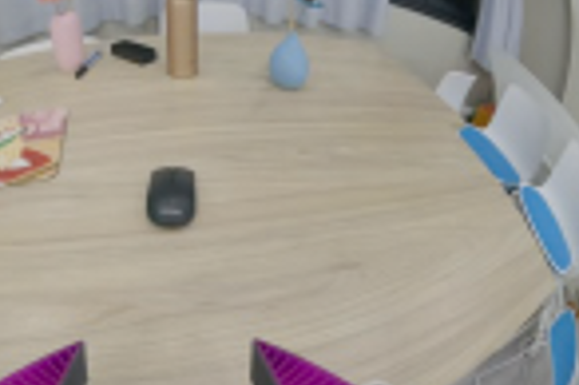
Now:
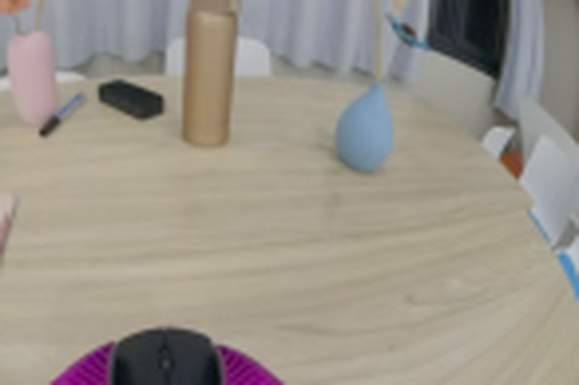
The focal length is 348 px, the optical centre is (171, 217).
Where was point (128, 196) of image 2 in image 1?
[135, 105]
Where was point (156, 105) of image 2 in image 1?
[150, 55]
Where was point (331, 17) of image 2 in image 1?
out of view
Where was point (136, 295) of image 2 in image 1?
[140, 145]
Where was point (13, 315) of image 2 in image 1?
[75, 158]
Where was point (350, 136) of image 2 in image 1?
[275, 67]
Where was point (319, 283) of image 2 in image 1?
[240, 140]
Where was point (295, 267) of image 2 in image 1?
[227, 133]
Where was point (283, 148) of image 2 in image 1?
[234, 78]
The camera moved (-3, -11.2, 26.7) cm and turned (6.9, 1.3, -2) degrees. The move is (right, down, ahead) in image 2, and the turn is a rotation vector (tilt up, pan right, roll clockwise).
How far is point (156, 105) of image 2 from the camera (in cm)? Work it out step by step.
Match in image 1: (150, 55)
Lens distortion: too large to triangulate
Depth ≈ 51.0 cm
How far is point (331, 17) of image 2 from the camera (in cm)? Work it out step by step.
Match in image 1: out of view, so can't triangulate
Depth ≈ 97.0 cm
